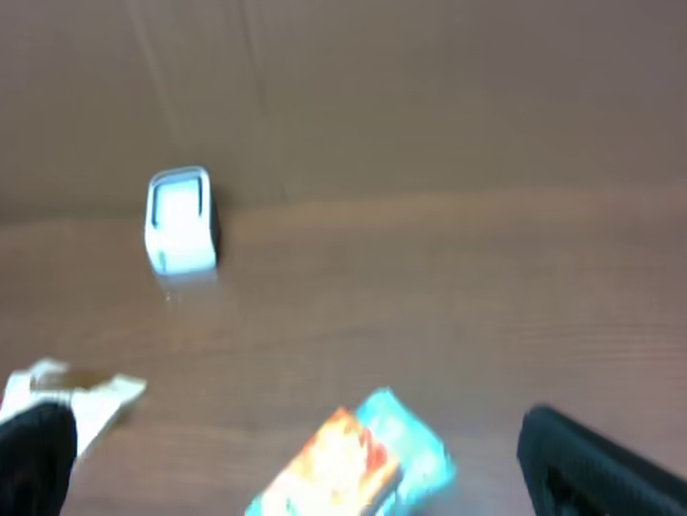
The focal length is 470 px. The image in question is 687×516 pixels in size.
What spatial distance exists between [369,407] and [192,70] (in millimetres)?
485

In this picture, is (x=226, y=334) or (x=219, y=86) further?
(x=219, y=86)

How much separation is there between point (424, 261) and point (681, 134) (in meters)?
0.353

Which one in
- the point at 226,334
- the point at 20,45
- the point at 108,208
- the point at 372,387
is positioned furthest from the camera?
the point at 108,208

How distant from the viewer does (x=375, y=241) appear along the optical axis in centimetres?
62.9

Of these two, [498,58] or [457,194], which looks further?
[457,194]

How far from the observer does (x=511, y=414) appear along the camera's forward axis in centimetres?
43.3

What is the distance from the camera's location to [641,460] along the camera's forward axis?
0.073 meters

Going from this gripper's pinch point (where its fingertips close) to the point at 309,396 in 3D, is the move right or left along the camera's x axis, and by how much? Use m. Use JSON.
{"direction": "left", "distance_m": 0.025}

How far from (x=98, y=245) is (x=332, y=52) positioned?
463 mm

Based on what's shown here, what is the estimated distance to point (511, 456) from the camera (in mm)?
405

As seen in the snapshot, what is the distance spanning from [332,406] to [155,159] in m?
0.468

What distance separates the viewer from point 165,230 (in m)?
0.596

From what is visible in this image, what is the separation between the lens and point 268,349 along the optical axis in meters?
0.517

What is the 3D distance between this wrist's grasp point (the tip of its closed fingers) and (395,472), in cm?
20.8

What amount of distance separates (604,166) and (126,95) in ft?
2.150

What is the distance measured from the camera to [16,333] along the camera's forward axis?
57.9 cm

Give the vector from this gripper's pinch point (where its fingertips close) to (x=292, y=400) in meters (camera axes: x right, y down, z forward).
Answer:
(-0.043, 0.109, 0.371)

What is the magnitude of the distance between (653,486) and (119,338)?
586 millimetres

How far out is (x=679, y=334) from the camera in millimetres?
476

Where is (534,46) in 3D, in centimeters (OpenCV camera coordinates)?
(21.6, -24.1, 54.7)

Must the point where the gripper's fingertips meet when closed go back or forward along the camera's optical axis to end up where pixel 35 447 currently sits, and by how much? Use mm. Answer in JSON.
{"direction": "back", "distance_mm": 18}

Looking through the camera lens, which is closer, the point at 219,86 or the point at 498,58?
the point at 498,58

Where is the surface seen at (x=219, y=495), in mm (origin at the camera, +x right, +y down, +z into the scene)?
(-110, 210, 402)

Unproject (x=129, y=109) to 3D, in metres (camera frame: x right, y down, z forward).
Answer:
(-0.305, -0.211, 0.633)

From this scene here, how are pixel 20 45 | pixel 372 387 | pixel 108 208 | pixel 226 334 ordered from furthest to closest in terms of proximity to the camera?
pixel 108 208 → pixel 20 45 → pixel 226 334 → pixel 372 387

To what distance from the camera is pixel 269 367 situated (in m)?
0.498
